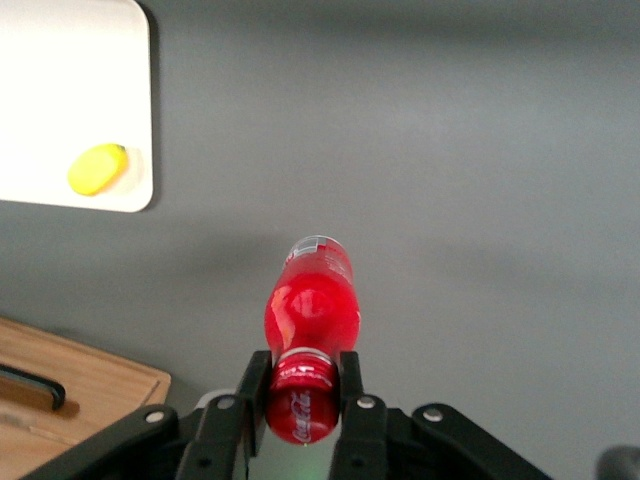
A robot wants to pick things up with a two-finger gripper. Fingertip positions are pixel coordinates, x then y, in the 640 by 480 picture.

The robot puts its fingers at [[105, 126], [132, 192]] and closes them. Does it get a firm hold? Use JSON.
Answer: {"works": true}

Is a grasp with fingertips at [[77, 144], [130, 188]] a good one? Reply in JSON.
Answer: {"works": true}

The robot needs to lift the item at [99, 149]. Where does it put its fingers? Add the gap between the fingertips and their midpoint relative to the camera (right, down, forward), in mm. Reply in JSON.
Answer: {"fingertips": [[82, 148], [123, 186]], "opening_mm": 67, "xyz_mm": [-283, -93, 490]}

